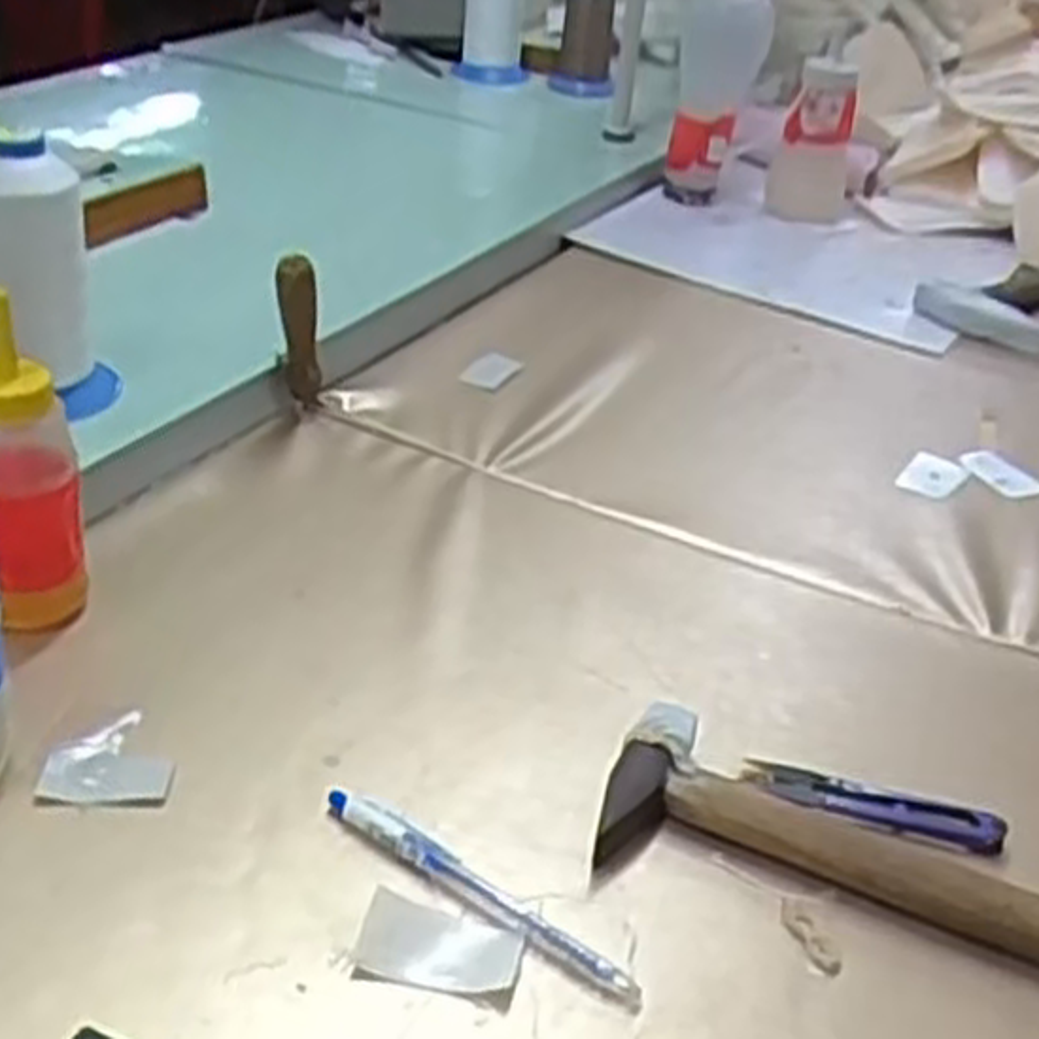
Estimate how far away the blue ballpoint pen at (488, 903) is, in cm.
49.9
